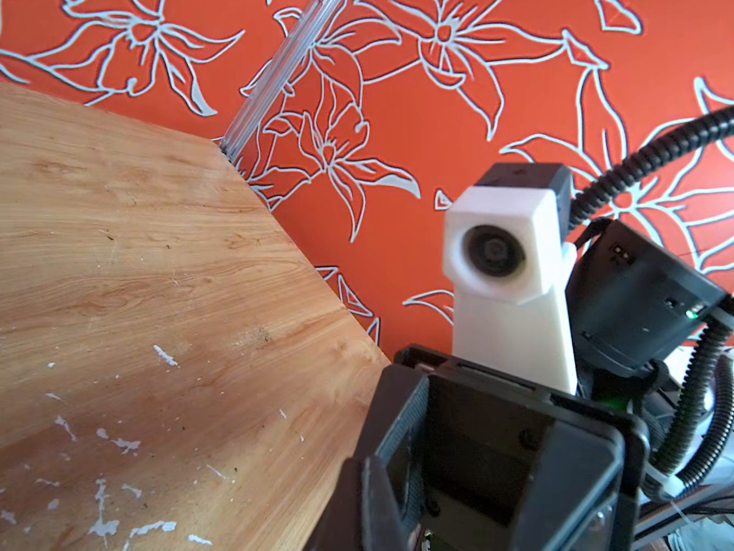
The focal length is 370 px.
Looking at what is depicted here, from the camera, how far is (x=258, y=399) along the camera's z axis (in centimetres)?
41.2

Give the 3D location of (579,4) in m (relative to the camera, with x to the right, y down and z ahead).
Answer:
(0.336, -0.402, 0.581)

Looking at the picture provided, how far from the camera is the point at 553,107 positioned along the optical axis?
61.2 centimetres

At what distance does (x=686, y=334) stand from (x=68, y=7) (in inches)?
28.02

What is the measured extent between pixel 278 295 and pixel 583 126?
1.806 feet

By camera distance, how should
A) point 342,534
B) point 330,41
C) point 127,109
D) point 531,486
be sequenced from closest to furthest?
1. point 342,534
2. point 531,486
3. point 127,109
4. point 330,41

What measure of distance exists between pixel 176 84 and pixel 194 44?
75 mm

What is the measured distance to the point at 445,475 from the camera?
6.35 inches

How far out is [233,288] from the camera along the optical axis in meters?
0.51

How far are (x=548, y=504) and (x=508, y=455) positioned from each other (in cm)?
3.8

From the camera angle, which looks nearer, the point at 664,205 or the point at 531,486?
the point at 531,486

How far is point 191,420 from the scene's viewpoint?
0.34 meters

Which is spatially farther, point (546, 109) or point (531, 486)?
point (546, 109)

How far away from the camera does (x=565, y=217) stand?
0.390 ft

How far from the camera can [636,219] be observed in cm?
58.7

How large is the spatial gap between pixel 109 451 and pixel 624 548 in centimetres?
32.2

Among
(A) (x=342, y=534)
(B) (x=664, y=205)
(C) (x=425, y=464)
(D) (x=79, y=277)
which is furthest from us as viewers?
(B) (x=664, y=205)

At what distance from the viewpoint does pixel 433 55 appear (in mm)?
674

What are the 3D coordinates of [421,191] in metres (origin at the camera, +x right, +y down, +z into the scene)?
(0.105, -0.153, 0.710)

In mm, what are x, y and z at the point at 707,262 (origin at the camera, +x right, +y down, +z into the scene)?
(508, -19, 562)

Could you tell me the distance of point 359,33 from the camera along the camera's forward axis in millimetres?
723

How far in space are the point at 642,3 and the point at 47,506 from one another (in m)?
0.87

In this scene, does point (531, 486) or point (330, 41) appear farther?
point (330, 41)
